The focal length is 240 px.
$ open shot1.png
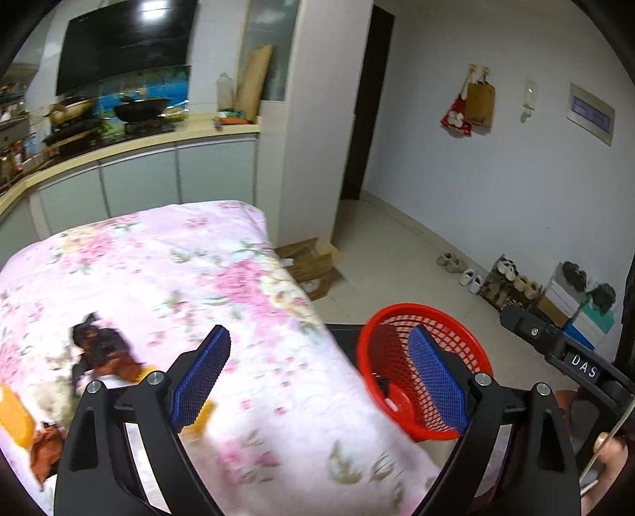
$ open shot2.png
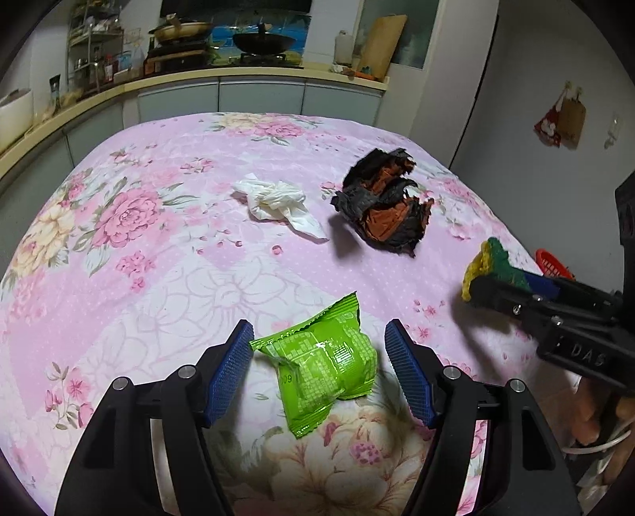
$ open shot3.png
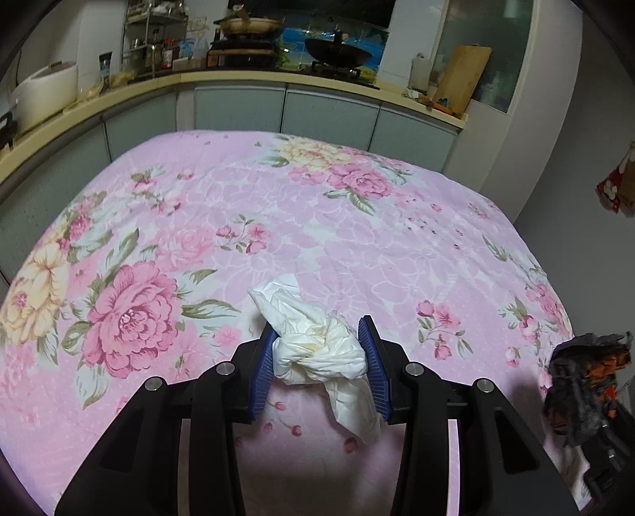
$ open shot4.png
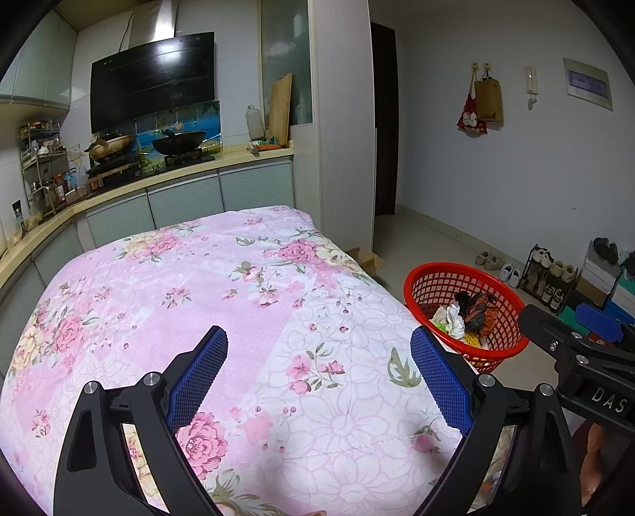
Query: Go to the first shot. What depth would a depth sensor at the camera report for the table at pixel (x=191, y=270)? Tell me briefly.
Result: It's roughly 30.4 centimeters from the lens.
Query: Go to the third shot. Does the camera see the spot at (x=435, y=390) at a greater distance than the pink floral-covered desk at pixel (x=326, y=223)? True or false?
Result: False.
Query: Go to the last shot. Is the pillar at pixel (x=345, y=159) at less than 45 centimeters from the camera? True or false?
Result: False.
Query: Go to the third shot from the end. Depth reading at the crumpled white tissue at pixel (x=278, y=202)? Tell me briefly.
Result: Roughly 18.6 centimeters.
